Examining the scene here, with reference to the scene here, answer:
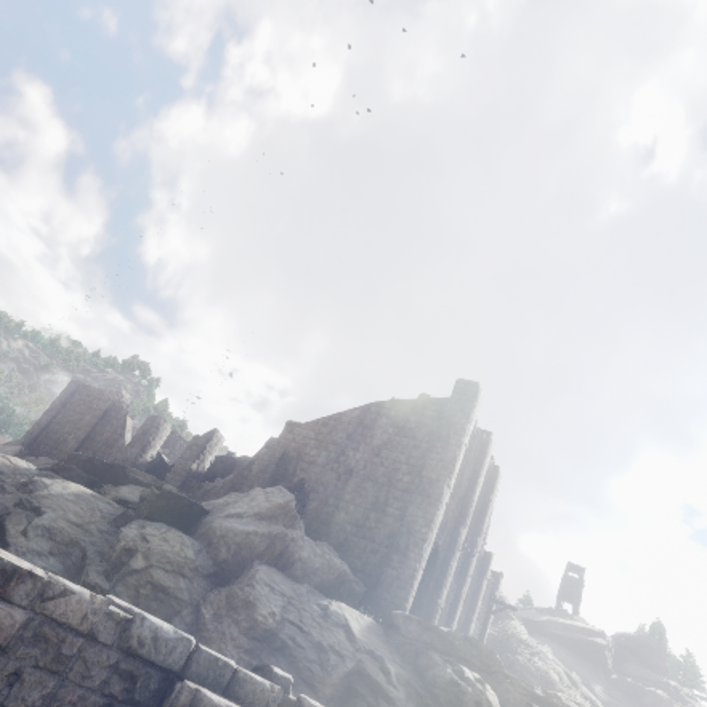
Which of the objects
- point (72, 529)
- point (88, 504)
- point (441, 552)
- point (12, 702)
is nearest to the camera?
point (12, 702)

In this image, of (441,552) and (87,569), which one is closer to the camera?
(87,569)

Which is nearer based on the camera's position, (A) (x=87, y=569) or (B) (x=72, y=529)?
(A) (x=87, y=569)

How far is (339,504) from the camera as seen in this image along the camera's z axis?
26197 millimetres

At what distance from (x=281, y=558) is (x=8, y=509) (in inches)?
428

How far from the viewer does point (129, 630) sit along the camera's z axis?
227 inches

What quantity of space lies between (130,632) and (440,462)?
21.1 m

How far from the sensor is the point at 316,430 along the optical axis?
2957 cm

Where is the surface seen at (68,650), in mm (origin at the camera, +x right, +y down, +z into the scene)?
(-3074, 3237, 5464)

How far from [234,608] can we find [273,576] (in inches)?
67.7

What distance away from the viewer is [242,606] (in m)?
15.8

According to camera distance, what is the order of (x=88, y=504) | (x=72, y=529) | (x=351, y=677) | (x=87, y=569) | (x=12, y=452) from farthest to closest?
(x=12, y=452) → (x=88, y=504) → (x=72, y=529) → (x=87, y=569) → (x=351, y=677)

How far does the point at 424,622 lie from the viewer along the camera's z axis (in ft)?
60.6

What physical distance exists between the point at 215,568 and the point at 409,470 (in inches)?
441

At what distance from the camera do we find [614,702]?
58620mm

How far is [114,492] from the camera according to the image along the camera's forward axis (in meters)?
25.7

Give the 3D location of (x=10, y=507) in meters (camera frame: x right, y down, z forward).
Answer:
(-13.41, 6.16, 19.87)

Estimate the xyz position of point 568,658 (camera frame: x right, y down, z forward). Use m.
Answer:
(27.30, 39.19, 64.93)

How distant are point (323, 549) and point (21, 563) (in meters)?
16.7

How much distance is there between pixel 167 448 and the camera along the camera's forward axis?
179 feet

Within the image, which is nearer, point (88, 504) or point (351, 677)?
point (351, 677)

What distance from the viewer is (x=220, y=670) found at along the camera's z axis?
607 centimetres

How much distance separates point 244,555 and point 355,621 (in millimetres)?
4594
